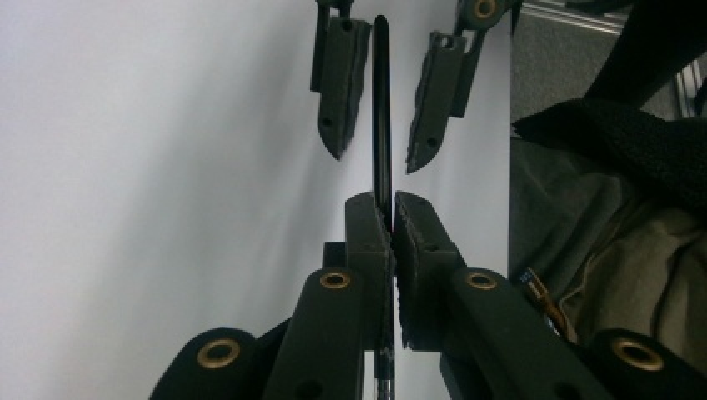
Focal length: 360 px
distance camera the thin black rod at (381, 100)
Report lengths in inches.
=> It's roughly 3.9 in from the lens.
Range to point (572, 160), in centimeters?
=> Point (572, 160) sits about 32.0 cm away.
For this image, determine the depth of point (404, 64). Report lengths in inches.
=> I'd say 9.2 in.
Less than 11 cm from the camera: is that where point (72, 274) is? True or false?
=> False
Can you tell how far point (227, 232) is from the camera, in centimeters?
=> 18.6 cm from the camera.
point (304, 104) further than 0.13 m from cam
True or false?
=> True
